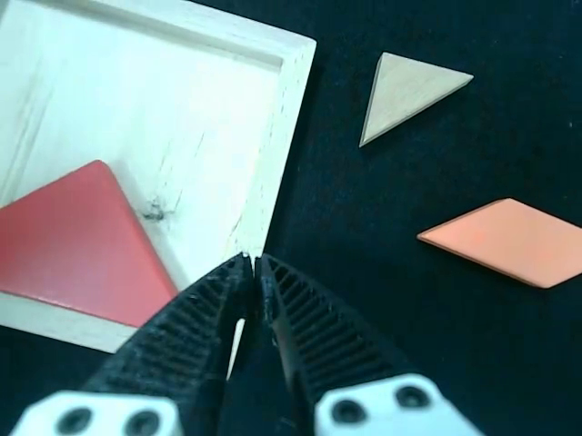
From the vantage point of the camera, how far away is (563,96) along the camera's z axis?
0.163m

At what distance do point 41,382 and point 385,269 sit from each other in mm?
129

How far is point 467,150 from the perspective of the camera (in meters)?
0.159

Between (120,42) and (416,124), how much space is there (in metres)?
0.115

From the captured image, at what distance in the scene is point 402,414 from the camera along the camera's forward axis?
0.245 feet

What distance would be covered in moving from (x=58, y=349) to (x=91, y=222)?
0.046 meters

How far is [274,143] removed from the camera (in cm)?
15.5

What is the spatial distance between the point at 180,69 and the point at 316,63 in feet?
0.167

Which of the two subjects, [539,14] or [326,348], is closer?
[326,348]

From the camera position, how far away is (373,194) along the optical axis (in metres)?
0.155

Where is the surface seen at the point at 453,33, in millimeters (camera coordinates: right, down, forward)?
(65, -70, 162)

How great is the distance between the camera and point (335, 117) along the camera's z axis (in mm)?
156

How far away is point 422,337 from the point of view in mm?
153

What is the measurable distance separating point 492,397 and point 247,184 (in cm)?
12.0

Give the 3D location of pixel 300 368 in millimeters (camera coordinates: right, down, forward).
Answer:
(3, 33, 88)

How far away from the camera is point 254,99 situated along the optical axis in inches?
6.14

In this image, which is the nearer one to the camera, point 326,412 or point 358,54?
point 326,412

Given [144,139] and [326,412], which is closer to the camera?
[326,412]

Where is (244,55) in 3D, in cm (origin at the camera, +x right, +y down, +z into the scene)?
(-1.6, -5.9, 15.6)

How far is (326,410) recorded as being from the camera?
7.5cm

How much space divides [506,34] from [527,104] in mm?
29
